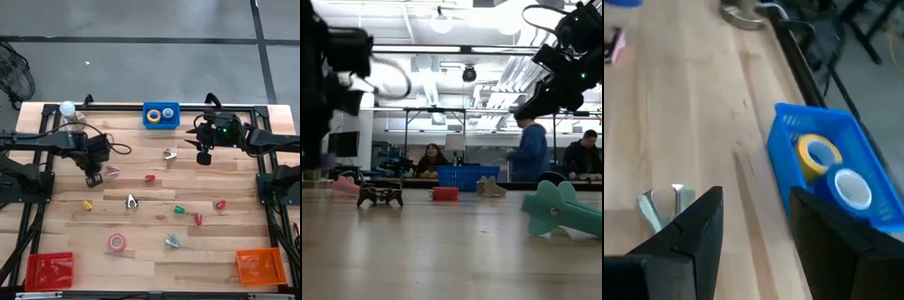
Is the separation between the silver stapler remover at <652, 212> and the tool tip below 4 inches? Reply YES or NO.
NO.
Do I correct left or right to get aligned with the yellow tape roll at <819, 152>?
right
Determine the axial distance between the fingertips and the yellow tape roll at <819, 152>. Answer in inches. Round it.
Around 9 inches to go.
